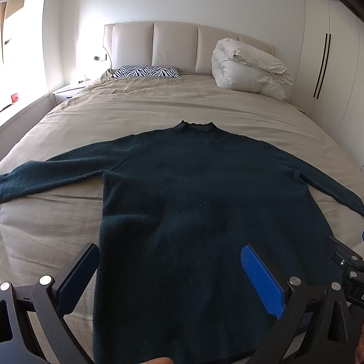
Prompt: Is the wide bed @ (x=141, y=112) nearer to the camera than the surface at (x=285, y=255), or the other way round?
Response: The surface at (x=285, y=255)

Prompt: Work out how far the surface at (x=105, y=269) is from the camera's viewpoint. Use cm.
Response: About 18.0 centimetres

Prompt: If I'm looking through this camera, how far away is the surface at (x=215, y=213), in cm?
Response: About 27.1 centimetres

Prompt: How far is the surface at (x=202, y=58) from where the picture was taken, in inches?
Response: About 57.9 inches

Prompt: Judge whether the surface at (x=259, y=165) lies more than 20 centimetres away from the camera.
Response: Yep

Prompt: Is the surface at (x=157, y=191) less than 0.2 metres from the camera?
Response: Nope

